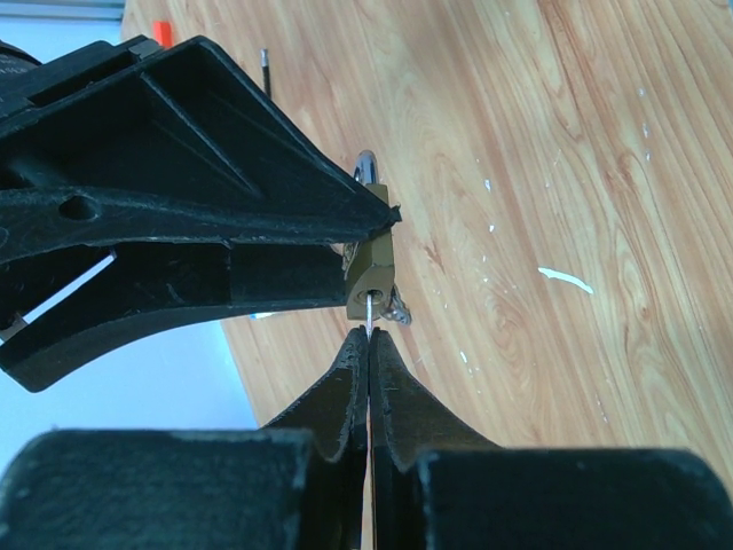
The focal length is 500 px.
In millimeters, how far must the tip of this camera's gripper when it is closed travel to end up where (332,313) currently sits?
338

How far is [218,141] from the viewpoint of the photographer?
14.3 centimetres

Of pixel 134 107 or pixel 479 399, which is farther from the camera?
pixel 479 399

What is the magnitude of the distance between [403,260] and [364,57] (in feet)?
0.49

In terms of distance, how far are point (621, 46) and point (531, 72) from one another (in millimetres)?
47

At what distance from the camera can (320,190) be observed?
0.14 metres

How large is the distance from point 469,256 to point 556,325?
0.234 ft

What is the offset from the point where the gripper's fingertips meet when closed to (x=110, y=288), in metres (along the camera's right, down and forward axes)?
(-0.088, -0.014, 0.019)

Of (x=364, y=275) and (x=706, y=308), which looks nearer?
(x=364, y=275)

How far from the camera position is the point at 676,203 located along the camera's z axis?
0.22m

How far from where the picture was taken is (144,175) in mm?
138

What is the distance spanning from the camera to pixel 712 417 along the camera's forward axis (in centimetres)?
22.8

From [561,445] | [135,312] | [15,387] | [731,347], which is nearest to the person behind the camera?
[135,312]

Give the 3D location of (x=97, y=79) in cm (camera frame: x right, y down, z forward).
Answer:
(-8.0, -5.8, 14.8)

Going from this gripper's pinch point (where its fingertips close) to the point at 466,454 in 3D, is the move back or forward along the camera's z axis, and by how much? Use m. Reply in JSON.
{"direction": "back", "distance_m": 0.116}

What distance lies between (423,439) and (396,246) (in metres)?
0.31

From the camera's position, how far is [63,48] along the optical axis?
74.7 centimetres

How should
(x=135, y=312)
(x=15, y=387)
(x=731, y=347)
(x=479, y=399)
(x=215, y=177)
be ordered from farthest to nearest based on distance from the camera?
(x=15, y=387), (x=479, y=399), (x=731, y=347), (x=135, y=312), (x=215, y=177)

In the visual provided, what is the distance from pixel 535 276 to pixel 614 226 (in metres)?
0.06

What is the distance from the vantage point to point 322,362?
0.53 m

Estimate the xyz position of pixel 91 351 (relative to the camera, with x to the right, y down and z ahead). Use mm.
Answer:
(-93, 26, 167)

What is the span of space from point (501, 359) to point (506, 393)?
0.081 ft

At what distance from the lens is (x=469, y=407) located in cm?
36.2

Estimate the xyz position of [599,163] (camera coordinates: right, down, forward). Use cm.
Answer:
(11.4, -5.5, 24.0)

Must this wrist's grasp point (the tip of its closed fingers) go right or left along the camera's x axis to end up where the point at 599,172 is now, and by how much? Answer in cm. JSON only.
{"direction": "right", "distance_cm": 11.3}

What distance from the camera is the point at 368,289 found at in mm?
153

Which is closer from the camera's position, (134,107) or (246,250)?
(134,107)
